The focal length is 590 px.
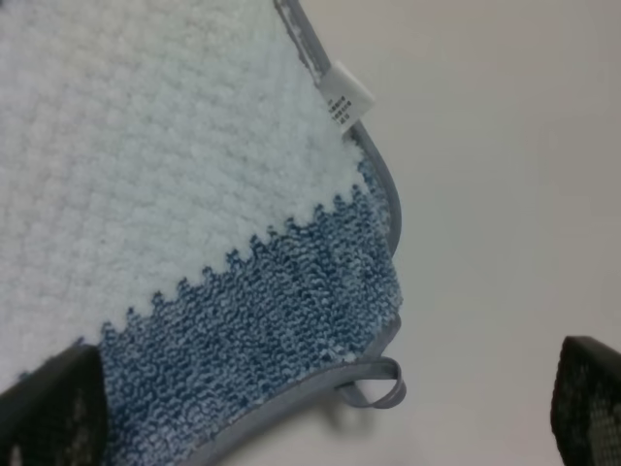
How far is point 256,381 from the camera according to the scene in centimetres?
18.4

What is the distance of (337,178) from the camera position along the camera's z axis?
7.57 inches

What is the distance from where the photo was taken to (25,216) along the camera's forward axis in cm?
16.5

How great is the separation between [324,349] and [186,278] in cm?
5.0

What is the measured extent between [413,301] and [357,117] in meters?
0.086

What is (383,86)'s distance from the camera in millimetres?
254

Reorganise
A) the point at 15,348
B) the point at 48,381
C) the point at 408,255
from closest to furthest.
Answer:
1. the point at 48,381
2. the point at 15,348
3. the point at 408,255

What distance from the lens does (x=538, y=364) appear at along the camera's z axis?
11.19 inches

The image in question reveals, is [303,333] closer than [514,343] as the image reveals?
Yes

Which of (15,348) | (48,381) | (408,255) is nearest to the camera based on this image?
(48,381)

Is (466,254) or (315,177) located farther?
(466,254)

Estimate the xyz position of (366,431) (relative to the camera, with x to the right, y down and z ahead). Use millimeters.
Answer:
(22, 82, 247)

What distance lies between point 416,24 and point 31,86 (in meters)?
0.165

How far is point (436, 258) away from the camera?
262 millimetres

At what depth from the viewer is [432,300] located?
261mm

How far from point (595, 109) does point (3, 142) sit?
271 millimetres

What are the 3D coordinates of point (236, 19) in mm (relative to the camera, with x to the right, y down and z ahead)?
(-23, -65, 180)

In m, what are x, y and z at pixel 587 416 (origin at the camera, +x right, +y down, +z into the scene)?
(0.047, 0.031, 0.101)

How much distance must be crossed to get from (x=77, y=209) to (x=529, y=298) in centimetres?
20.8

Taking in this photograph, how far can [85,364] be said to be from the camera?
104 millimetres

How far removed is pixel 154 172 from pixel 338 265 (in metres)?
0.064

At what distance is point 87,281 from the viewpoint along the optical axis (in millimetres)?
170

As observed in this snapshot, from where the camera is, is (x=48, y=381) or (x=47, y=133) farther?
(x=47, y=133)
